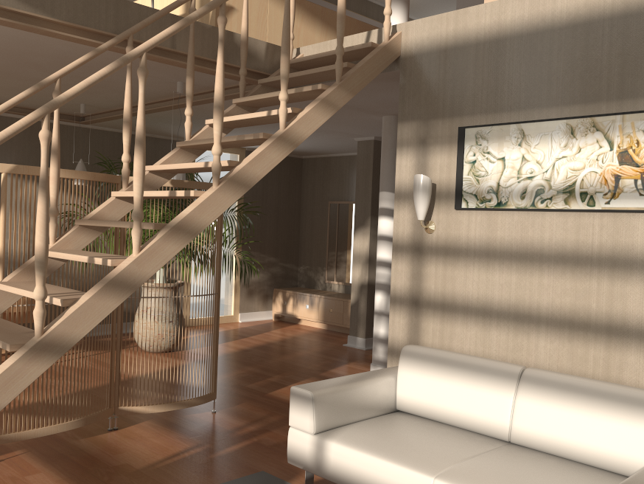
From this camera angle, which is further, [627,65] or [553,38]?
[553,38]

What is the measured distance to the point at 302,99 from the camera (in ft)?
13.7

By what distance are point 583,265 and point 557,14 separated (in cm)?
134

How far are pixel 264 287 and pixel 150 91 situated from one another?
4.21 m

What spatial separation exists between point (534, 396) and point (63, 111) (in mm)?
5910

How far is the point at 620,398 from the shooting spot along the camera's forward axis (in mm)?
2753

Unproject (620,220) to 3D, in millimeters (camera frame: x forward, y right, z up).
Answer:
(3188, 1475, 107)

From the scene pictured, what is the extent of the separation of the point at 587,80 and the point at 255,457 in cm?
279

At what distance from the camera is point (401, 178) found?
4176 millimetres

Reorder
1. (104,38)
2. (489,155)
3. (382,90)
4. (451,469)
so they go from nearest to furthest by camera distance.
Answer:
(451,469) → (489,155) → (104,38) → (382,90)

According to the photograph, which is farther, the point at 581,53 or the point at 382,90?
the point at 382,90

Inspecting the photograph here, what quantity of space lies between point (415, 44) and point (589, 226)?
1.62 meters

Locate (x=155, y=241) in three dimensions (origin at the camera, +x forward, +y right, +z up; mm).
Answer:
(3029, -767, 2)

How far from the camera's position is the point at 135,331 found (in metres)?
6.71

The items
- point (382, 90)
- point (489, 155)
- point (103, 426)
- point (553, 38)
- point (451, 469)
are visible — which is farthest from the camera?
point (382, 90)

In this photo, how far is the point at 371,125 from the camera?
6.55 meters

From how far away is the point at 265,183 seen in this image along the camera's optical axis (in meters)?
9.30

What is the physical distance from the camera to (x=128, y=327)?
7.92 metres

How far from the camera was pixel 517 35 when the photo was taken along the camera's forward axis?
3603 mm

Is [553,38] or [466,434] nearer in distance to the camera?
[466,434]

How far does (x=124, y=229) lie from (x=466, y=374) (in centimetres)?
235

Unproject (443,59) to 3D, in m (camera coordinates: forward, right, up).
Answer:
(3.95, 0.74, 1.11)

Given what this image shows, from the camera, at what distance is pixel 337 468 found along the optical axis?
3003 millimetres
